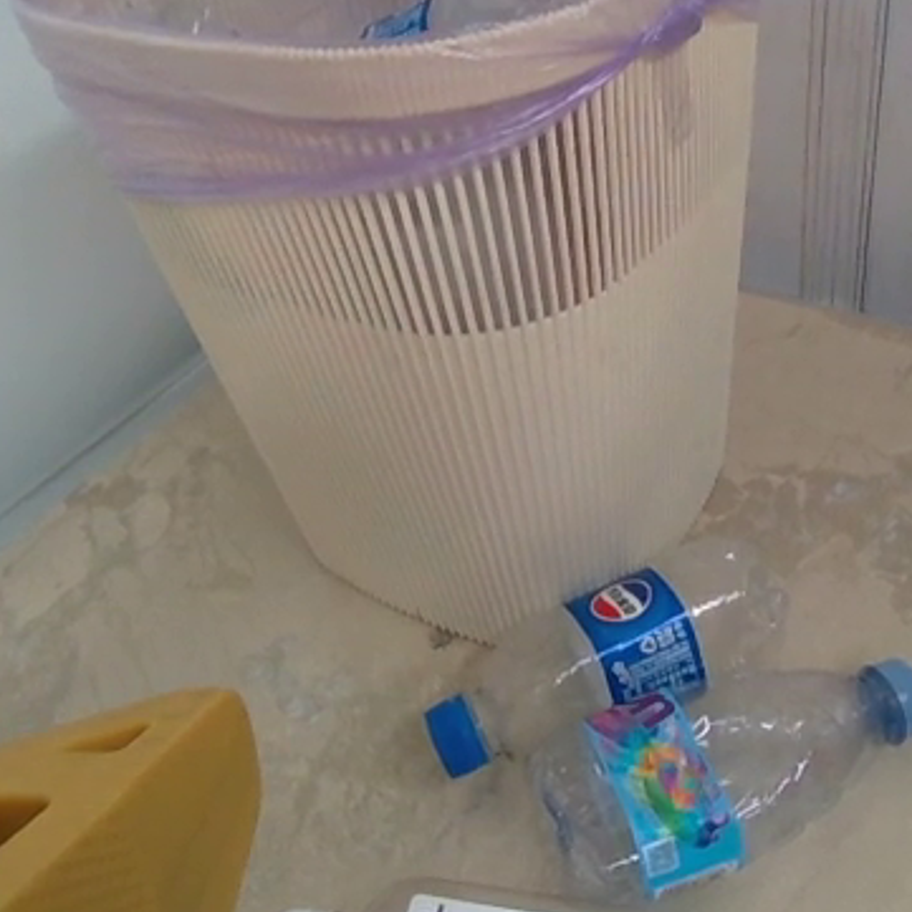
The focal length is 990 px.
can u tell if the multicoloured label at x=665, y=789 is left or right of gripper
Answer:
The multicoloured label at x=665, y=789? right.
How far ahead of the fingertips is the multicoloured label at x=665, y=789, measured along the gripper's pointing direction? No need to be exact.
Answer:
It's 18 cm.
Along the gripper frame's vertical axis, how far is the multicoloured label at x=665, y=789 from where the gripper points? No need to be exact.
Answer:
It's 22 cm down in the gripper's frame.
